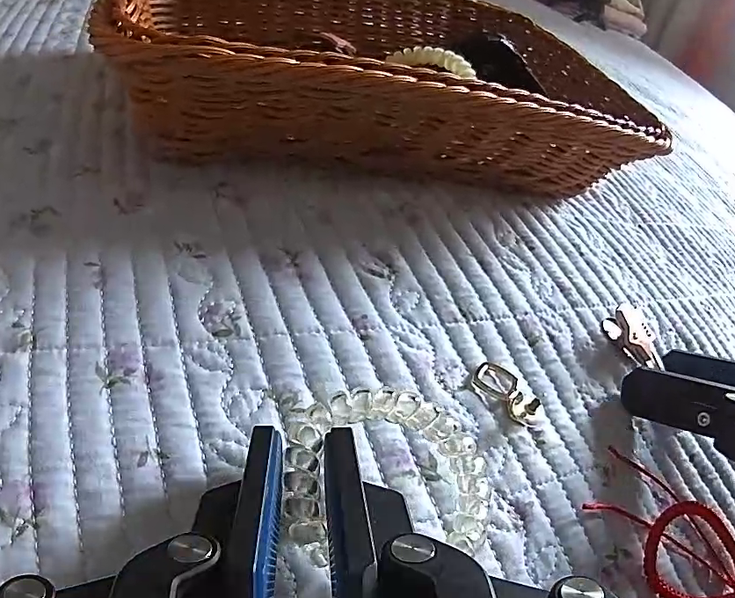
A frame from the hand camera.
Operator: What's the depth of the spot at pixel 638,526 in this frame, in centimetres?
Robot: 15.0 centimetres
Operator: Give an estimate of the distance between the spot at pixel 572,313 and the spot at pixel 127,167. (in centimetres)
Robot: 19.3 centimetres
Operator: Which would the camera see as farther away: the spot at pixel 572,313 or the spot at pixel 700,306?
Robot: the spot at pixel 700,306
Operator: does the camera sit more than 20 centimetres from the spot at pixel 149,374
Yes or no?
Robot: no
